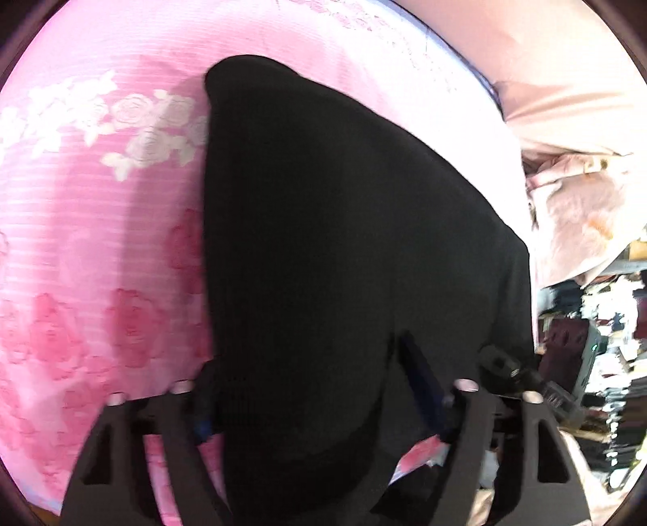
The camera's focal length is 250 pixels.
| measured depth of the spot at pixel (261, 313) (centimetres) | 9.5 |
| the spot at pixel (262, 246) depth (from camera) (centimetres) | 9.7 |
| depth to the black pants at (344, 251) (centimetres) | 11.0 |
